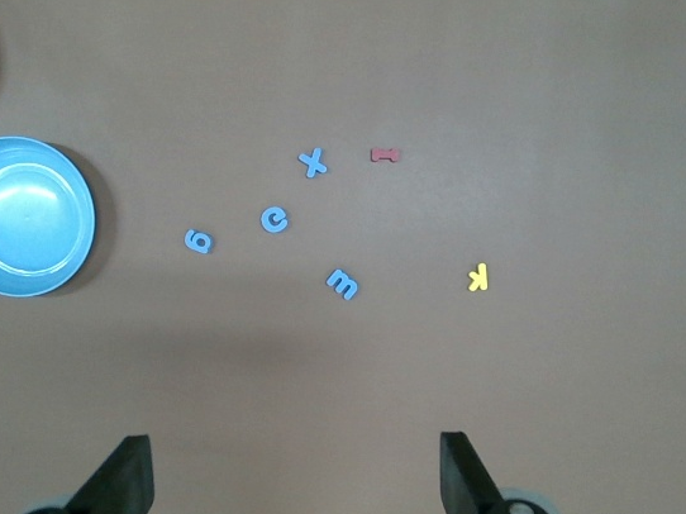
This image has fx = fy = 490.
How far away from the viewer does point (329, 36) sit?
59.9 cm
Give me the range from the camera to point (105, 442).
64.0 cm
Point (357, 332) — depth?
62.5 cm
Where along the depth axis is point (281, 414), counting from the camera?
63.4 cm
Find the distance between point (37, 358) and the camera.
63.4 cm
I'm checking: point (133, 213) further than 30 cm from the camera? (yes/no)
yes
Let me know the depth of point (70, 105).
60.9 cm
